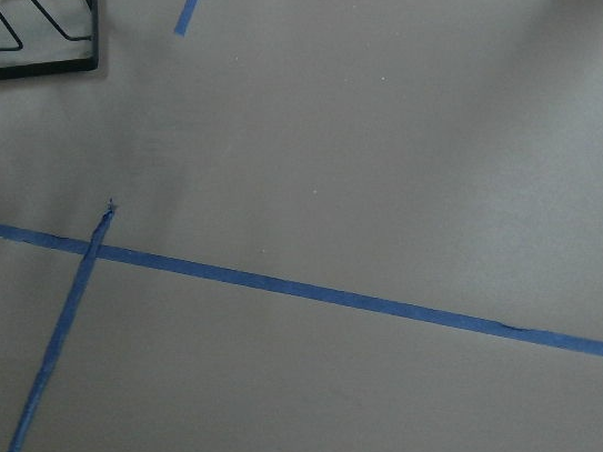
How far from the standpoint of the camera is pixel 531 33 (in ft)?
1.528

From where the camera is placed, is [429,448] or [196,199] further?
[196,199]

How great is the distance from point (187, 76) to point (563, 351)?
0.359m

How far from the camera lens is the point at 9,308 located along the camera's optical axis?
35.4 centimetres

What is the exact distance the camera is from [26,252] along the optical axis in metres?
0.370

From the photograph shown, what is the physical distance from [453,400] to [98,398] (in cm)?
22.7

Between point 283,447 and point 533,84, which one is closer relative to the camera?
point 283,447

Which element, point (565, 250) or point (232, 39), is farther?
point (232, 39)

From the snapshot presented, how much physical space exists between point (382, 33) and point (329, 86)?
7.8 centimetres

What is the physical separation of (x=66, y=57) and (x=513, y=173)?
0.383 metres

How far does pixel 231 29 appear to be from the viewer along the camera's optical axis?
1.505 ft

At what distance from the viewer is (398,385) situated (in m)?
0.339

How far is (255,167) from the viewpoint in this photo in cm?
40.2

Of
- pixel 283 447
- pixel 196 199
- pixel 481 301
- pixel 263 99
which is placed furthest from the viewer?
pixel 263 99

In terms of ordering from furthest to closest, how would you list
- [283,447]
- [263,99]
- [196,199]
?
[263,99], [196,199], [283,447]

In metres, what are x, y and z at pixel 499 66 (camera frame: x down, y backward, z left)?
(-0.142, -0.450, -0.175)

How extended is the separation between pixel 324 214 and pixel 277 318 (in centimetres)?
8.5

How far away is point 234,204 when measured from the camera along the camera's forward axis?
1.277 feet

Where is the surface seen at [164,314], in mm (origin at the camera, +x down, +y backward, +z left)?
(60, -355, 92)

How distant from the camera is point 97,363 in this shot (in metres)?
0.341

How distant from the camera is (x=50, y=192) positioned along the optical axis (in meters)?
0.389

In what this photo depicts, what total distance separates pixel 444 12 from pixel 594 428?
364 millimetres

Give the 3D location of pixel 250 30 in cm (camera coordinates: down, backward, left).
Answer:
(-17.5, -45.8, 4.6)
